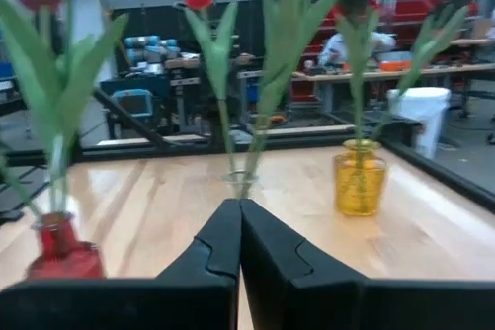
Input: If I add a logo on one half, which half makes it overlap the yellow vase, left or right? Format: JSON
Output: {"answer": "right"}
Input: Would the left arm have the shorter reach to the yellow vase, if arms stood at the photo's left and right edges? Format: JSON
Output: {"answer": "no"}
